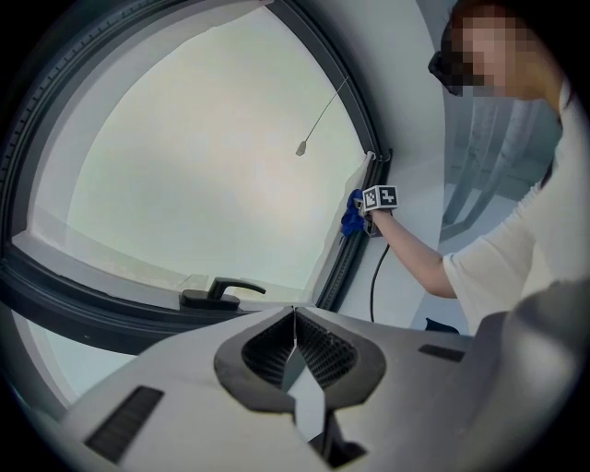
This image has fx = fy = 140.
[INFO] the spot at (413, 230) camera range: 43.0 cm.
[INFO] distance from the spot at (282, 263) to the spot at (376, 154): 61.1 cm.
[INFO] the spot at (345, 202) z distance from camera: 52.9 cm.
